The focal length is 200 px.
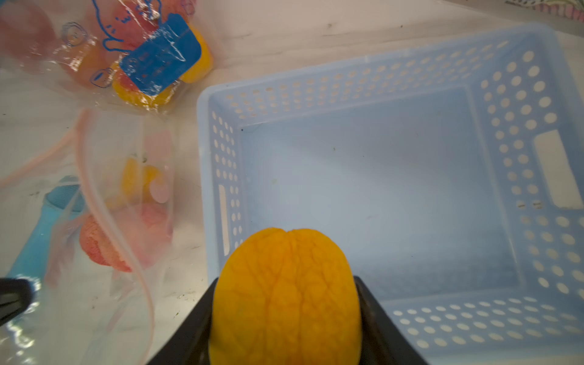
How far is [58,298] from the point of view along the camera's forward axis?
0.279m

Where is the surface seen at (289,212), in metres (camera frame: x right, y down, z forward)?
(0.005, 0.045, 0.262)

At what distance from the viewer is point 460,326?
193mm

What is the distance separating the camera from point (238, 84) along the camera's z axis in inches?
8.29

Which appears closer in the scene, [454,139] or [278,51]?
[454,139]

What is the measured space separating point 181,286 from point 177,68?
255 mm

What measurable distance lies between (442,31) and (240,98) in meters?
0.291

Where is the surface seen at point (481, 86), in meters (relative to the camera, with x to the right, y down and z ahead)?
(0.231, -0.096, 0.239)

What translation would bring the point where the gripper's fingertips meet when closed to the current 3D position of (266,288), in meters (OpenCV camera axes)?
(-0.007, -0.015, -0.027)

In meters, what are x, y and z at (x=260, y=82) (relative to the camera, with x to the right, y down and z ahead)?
(-0.026, -0.088, 0.209)

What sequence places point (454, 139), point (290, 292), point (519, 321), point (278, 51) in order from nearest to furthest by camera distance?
point (290, 292), point (519, 321), point (454, 139), point (278, 51)

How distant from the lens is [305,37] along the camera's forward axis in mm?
298

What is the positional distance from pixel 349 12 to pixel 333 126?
165 millimetres

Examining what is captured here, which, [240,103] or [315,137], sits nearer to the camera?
[240,103]

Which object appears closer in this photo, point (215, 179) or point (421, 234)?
point (215, 179)

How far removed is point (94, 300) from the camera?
0.901 feet

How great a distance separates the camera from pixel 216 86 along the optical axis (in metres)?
0.214

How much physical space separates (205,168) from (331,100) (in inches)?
6.45

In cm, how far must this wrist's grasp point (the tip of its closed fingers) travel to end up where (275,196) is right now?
17.4

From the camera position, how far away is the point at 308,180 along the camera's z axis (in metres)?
0.265

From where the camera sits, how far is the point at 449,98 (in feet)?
0.850

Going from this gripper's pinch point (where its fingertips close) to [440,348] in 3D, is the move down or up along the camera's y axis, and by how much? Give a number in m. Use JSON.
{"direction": "down", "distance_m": 0.086}

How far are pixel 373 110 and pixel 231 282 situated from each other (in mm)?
265

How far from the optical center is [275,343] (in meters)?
0.062

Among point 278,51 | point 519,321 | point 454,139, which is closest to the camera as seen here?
point 519,321

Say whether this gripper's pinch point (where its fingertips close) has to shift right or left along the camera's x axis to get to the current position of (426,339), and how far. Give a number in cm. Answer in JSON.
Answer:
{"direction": "right", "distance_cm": 12.7}

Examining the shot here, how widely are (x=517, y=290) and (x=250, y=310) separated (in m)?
0.322
